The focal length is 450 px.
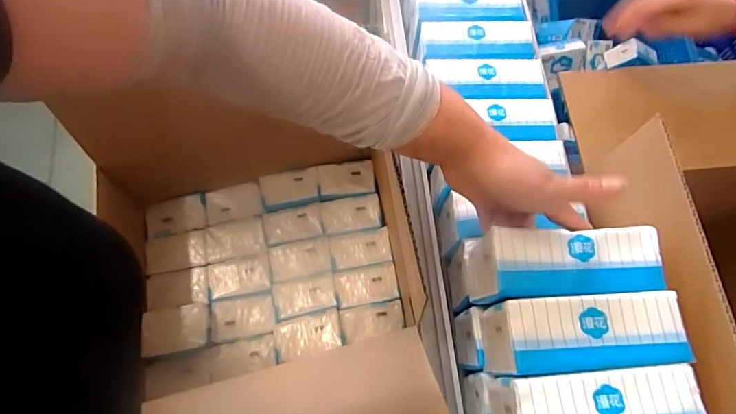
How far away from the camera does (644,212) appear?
0.39 metres

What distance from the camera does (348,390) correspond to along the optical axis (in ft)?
1.42

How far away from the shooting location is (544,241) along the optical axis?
369mm

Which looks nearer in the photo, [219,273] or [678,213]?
[678,213]

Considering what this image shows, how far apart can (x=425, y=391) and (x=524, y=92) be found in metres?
0.35

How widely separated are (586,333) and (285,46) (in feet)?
1.00

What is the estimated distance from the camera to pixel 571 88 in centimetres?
56.8

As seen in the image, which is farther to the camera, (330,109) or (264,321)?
(264,321)

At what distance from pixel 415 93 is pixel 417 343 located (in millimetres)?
260

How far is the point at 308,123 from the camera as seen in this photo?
346 millimetres

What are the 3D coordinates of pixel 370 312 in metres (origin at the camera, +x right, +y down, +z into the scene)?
(0.004, 0.142, 0.619)

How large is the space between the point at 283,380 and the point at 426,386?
0.461 ft

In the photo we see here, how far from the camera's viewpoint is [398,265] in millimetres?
626

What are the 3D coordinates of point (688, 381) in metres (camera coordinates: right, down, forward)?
(0.239, 0.130, 0.339)

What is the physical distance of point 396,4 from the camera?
0.63m

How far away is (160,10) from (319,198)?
0.44 m

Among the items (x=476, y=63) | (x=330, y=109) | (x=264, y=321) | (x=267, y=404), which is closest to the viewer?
(x=330, y=109)

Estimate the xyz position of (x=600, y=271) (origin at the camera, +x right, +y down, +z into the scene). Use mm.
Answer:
(187, 52, 364)

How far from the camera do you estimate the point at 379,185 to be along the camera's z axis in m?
0.68

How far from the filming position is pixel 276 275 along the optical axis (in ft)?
2.09

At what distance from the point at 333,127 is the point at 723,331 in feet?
1.07

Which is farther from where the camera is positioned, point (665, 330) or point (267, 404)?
point (267, 404)

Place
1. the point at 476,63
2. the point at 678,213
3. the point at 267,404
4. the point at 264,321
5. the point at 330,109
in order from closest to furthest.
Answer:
the point at 330,109 < the point at 678,213 < the point at 267,404 < the point at 476,63 < the point at 264,321
